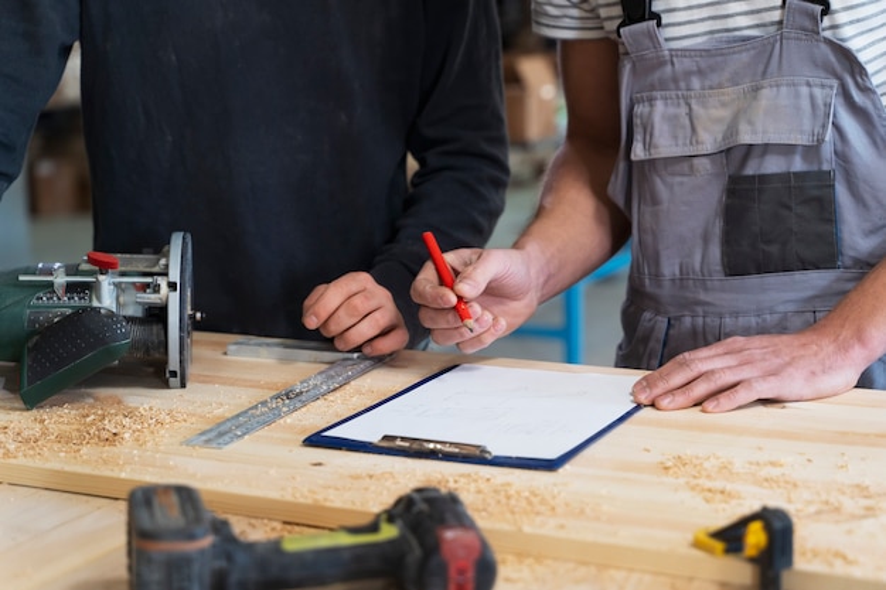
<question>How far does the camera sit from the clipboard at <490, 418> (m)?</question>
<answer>1.648 m</answer>
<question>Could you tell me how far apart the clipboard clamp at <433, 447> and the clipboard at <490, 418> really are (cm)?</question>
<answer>10.6 cm</answer>
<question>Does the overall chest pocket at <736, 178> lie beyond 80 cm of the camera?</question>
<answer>Yes</answer>
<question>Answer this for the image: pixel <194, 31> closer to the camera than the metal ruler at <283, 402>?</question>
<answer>No</answer>
